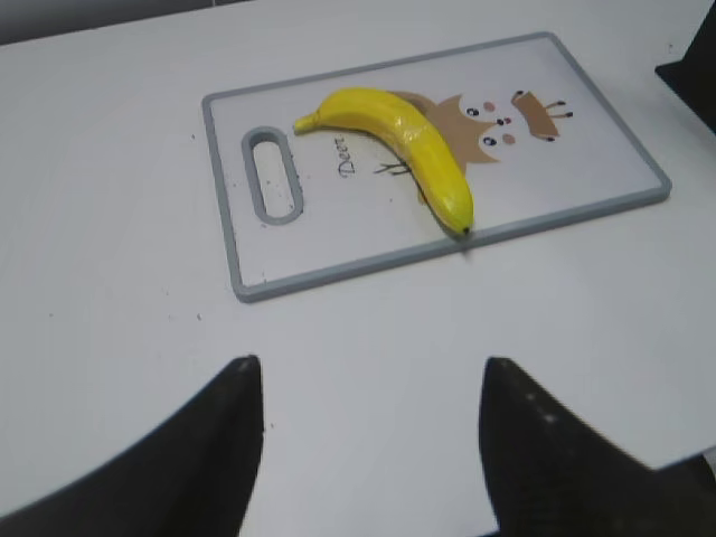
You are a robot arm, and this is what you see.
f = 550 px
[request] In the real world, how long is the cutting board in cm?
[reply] 35.9
